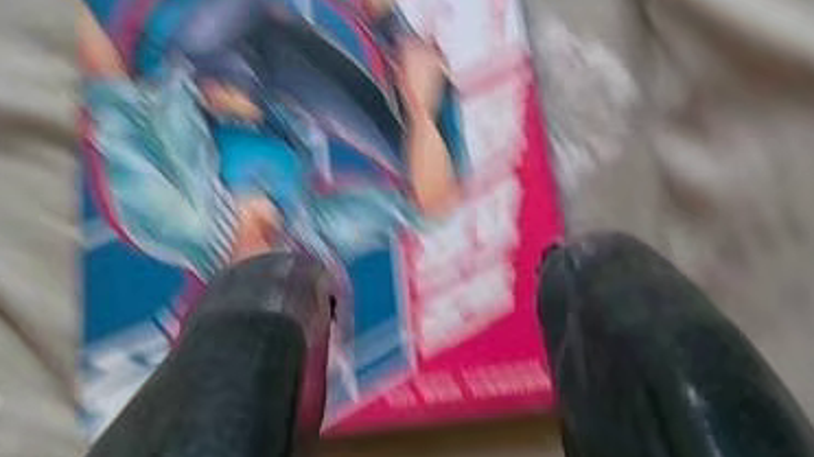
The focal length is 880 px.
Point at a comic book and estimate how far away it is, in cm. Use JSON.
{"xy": [305, 51], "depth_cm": 29.6}
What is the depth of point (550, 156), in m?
0.284
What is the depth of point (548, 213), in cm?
27.7
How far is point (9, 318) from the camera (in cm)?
28.2
